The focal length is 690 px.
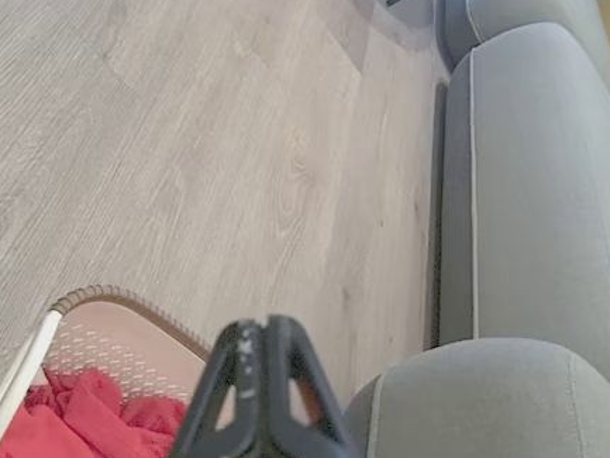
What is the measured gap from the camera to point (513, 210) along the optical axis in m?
1.299

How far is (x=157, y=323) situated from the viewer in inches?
20.71

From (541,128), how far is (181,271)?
94.0 cm

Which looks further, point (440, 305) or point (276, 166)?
point (440, 305)

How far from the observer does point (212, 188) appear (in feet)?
2.918

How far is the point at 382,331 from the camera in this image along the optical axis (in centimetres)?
110.2

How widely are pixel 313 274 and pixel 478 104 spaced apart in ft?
2.652

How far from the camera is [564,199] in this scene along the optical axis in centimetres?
124.7

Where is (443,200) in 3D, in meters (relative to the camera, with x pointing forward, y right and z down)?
(1.498, 0.296, -0.062)

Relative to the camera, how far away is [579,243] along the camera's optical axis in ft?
3.795

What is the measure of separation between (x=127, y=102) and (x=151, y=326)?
38.1 cm

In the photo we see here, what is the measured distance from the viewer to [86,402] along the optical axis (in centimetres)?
53.1

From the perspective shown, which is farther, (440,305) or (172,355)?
(440,305)

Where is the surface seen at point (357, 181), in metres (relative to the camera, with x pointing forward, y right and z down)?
(1.242, 0.091, -0.087)

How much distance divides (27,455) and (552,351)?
54.2 centimetres

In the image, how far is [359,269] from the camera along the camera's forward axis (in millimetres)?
1127

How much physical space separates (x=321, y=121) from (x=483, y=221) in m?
0.369

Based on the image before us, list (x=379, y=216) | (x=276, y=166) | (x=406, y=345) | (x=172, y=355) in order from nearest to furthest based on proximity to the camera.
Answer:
(x=172, y=355), (x=276, y=166), (x=406, y=345), (x=379, y=216)

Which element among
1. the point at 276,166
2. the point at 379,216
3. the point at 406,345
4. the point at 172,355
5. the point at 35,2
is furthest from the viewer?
the point at 379,216

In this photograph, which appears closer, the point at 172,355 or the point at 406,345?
the point at 172,355

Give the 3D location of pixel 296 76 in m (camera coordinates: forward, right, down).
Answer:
(1.203, -0.017, -0.267)

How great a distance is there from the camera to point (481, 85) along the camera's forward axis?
167.6cm

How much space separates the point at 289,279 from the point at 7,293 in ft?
1.406
